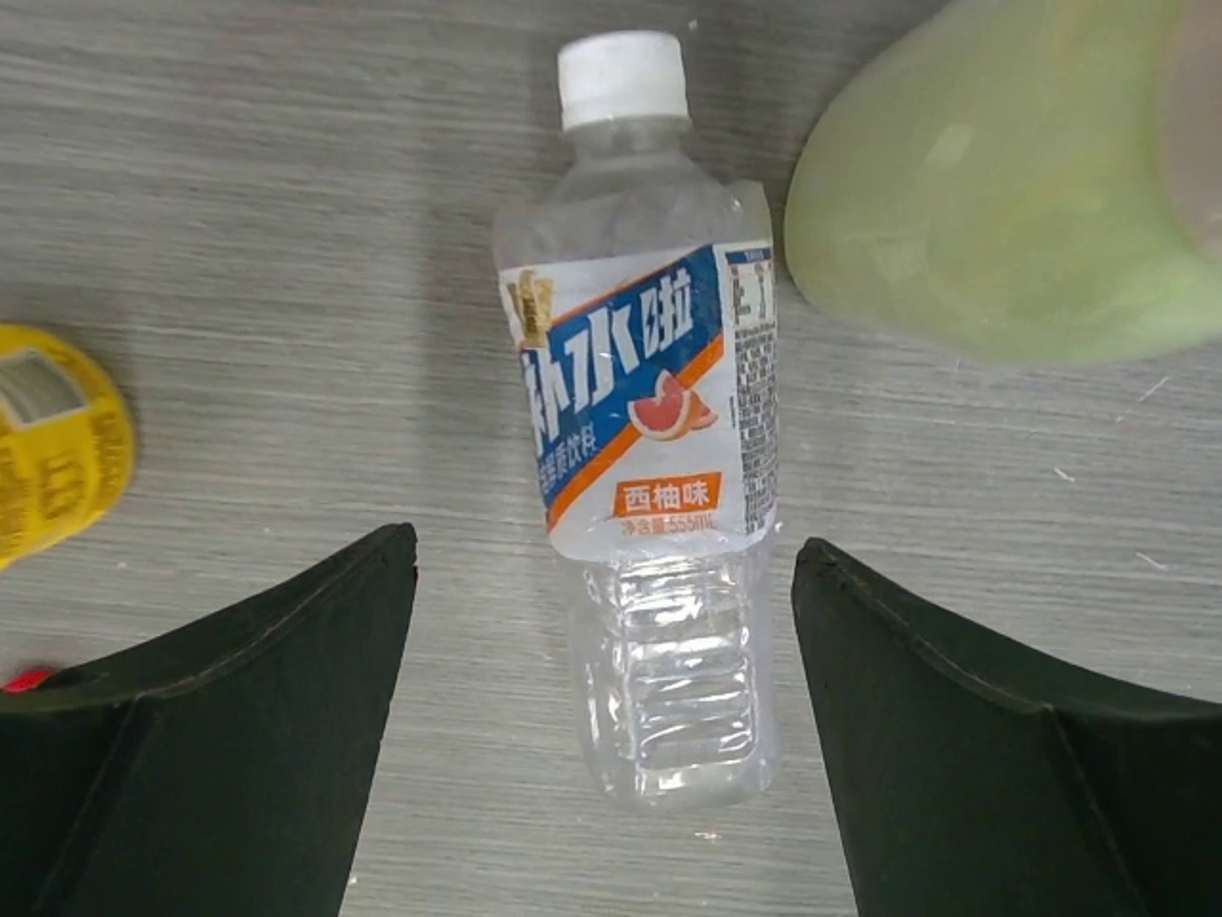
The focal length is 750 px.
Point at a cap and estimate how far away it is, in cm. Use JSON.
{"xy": [617, 75], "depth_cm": 16.8}
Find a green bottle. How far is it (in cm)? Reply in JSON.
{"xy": [1007, 191], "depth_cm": 10.7}
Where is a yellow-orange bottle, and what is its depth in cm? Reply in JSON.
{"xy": [65, 421], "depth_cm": 20.5}
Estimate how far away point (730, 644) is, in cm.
19.4
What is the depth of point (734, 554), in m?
0.182
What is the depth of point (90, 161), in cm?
21.4
